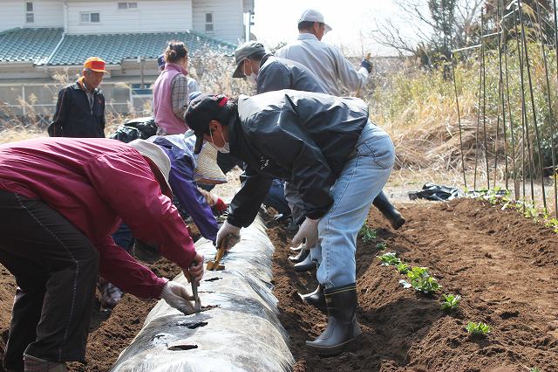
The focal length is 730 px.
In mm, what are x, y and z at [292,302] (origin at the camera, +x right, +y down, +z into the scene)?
(84, 722, 4539)

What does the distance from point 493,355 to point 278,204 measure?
14.5 feet

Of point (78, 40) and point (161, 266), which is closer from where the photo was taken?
point (161, 266)

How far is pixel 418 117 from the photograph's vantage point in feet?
44.8

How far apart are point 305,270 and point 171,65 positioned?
2.40 m

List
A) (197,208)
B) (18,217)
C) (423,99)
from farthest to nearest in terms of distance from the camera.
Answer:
(423,99)
(197,208)
(18,217)

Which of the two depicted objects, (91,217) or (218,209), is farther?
(218,209)

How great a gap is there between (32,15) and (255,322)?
2783cm

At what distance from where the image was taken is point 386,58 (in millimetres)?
24391

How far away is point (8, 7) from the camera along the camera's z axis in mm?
28578

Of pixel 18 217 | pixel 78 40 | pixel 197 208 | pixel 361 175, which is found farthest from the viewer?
pixel 78 40

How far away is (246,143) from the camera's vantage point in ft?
12.1

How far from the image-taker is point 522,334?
144 inches

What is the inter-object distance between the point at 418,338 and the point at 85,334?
163 centimetres

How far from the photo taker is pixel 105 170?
9.95 feet

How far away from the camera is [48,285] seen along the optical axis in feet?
9.97

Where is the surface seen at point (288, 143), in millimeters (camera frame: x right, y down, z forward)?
(44, -203, 3512)

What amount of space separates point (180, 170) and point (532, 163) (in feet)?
12.6

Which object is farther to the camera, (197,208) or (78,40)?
(78,40)

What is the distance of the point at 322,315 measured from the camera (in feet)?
15.3

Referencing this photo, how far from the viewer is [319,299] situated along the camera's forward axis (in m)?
4.60

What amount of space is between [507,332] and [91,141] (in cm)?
222

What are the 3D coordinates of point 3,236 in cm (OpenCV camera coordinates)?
(-114, 21, 302)
